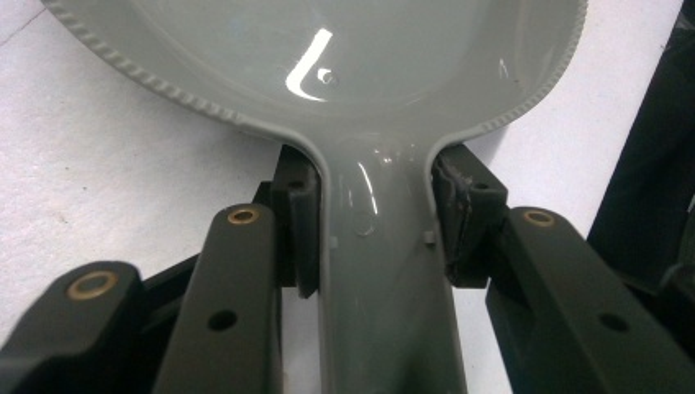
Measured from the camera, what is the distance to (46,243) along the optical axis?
0.09 metres

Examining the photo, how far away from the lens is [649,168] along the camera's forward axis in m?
0.29

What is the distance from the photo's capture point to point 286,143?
9.1cm

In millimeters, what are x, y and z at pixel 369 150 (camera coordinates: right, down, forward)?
(7, -13, 98)

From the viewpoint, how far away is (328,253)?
0.09 meters

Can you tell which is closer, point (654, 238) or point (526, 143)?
point (526, 143)

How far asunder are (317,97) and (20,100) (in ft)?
0.27

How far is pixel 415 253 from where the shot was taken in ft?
0.29

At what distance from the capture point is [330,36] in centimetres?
11.6

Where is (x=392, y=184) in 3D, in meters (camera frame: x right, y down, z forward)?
(0.012, -0.003, 0.094)

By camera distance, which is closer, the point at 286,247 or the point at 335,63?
the point at 286,247

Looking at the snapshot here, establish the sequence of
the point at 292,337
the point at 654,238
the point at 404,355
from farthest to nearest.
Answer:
1. the point at 654,238
2. the point at 292,337
3. the point at 404,355

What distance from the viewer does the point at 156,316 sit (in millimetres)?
66

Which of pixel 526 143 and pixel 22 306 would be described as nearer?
pixel 22 306

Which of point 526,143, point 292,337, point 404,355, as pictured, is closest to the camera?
point 404,355

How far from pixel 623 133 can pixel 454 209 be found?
12.8 cm

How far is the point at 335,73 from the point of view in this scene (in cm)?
11.4

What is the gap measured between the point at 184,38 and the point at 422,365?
0.11 m

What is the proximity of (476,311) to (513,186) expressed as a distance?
4.9 centimetres

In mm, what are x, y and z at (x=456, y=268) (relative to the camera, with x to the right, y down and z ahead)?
(26, 17, 85)

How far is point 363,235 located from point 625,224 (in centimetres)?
28.3

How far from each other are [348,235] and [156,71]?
59 mm

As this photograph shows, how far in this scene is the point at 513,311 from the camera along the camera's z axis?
72mm
